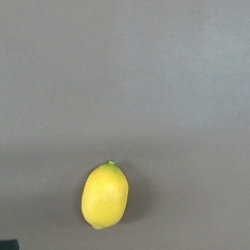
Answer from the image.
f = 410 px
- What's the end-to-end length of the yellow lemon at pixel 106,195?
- Approx. 9.1 cm
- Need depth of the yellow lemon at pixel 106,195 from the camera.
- Approx. 53.7 cm
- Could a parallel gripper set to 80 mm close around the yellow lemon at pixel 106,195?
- Yes
